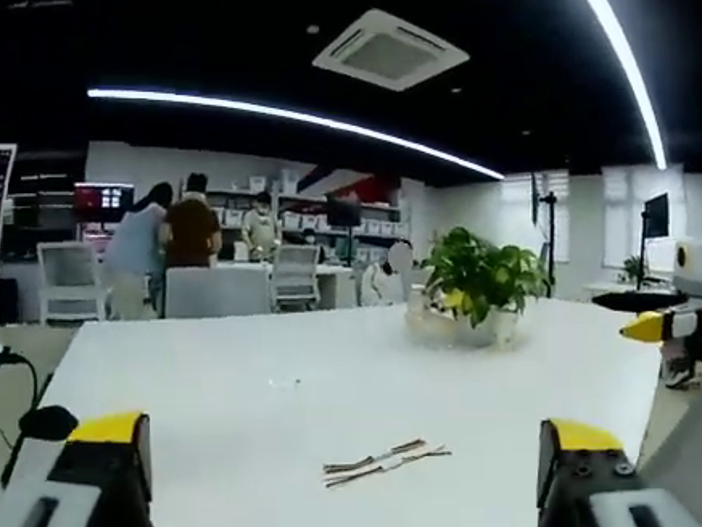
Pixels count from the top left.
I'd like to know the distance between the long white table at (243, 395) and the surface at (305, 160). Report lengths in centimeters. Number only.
620.8
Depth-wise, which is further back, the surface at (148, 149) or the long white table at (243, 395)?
surface at (148, 149)
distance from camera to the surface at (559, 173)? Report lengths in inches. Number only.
208.7
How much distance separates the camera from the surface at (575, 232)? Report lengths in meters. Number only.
5.005
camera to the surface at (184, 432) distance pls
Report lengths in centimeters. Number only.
41.2
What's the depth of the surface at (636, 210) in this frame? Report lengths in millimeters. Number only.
4048
